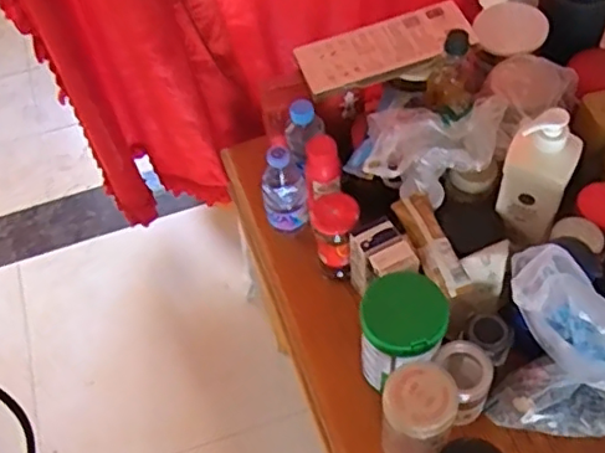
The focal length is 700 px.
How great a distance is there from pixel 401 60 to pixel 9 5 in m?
0.711

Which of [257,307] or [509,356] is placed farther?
[257,307]

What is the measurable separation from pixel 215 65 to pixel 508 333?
2.605 feet

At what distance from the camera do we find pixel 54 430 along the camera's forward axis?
145.5cm

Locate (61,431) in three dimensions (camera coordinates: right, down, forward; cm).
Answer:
(-50.6, 43.1, 145.4)

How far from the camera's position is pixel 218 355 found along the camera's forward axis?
5.075 feet

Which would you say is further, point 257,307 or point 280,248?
point 257,307

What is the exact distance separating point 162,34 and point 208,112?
20.1 cm

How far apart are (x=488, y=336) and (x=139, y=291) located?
40.59 inches

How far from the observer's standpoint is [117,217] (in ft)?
5.784

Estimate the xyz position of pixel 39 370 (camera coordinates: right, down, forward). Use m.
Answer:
(-0.589, 0.323, 1.554)

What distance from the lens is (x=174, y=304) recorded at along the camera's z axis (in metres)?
1.662

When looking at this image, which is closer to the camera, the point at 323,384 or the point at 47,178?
the point at 323,384

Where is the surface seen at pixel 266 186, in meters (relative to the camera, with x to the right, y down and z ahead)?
(-0.054, -0.059, 1.043)

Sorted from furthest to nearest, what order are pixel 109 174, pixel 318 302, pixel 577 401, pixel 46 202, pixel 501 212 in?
1. pixel 46 202
2. pixel 109 174
3. pixel 318 302
4. pixel 501 212
5. pixel 577 401

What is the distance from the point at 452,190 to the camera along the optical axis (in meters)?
0.963

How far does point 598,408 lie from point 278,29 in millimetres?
910

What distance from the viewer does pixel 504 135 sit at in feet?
3.056

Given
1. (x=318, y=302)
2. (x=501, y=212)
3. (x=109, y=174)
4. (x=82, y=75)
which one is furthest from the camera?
(x=109, y=174)

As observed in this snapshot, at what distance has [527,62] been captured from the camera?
96.7 cm

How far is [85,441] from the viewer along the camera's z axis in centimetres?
143.9

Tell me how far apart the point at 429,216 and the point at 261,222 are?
306 mm

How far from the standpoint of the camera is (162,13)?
49.08 inches
